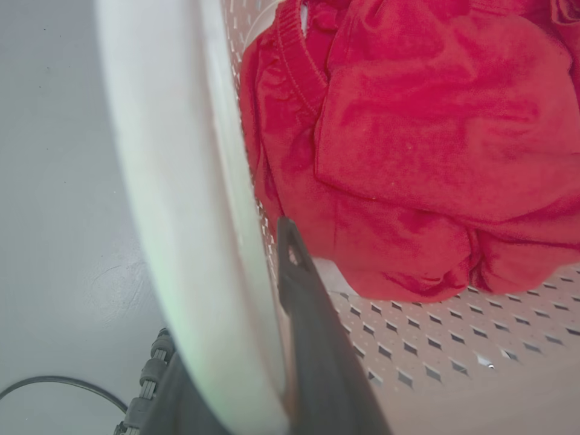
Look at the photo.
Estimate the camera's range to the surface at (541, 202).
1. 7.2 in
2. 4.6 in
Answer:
1. 7.2 in
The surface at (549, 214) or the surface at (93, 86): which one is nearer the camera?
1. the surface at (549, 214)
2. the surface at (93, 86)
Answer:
1. the surface at (549, 214)
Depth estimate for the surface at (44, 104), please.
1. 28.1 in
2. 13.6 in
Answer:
2. 13.6 in
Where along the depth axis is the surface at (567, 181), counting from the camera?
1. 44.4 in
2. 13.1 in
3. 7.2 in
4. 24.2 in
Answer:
3. 7.2 in
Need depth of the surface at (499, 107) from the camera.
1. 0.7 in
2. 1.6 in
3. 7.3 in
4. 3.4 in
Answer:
3. 7.3 in
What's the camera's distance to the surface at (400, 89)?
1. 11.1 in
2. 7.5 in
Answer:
2. 7.5 in
